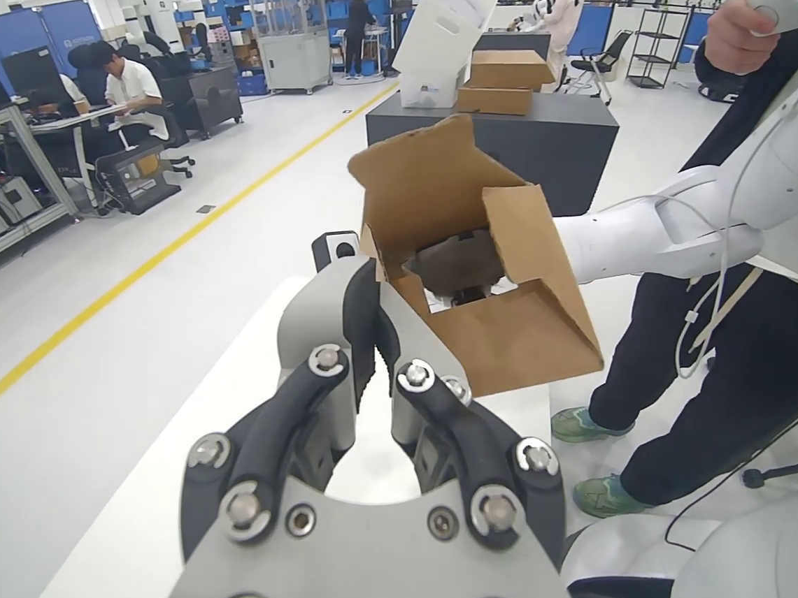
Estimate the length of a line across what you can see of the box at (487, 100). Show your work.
True size ≈ 21.5 cm
Endpoints: (457, 98), (530, 103)
Size in pixels = √((530 - 457)² + (103 - 98)²) = 73 px
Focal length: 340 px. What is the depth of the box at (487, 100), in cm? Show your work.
Depth = focal length × true size / size in pixels = 340 × 21.5 / 73 = 100.1 cm
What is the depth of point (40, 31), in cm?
393.2
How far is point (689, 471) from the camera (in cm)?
71.1
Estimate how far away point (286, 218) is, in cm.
241.3
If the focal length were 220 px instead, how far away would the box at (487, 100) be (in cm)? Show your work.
Depth = focal length × true size / size in pixels = 220 × 21.5 / 73 = 64.8 cm
